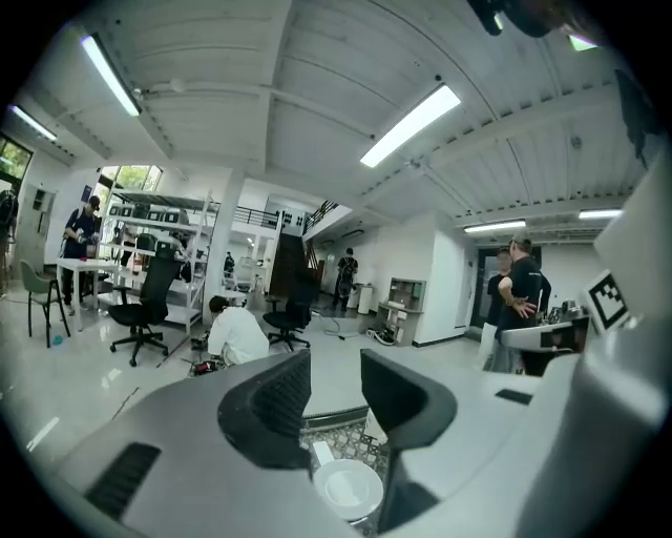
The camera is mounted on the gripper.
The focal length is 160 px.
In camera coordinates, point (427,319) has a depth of nine feet.
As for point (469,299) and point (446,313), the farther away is point (469,299).
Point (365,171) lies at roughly eight feet from the camera.
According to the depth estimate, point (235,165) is seven feet from the camera.
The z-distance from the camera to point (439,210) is ten feet.
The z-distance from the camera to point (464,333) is twelve feet.
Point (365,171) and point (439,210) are six feet apart.
